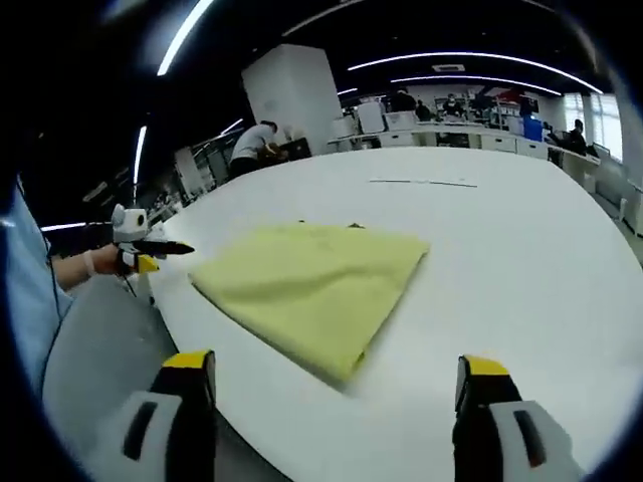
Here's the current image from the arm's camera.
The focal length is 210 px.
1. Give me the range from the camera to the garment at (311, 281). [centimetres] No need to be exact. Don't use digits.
twenty-five centimetres
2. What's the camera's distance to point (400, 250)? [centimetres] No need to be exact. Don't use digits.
twenty-six centimetres
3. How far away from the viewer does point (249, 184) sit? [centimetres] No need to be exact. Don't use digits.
one hundred four centimetres
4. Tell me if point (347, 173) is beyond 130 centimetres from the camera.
no
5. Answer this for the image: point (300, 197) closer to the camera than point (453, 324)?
no
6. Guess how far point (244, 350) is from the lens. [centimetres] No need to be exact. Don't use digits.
nineteen centimetres
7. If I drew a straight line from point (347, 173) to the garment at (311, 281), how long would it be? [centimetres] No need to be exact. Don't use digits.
fifty-four centimetres
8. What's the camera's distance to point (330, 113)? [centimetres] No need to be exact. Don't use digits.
two hundred fifty-four centimetres
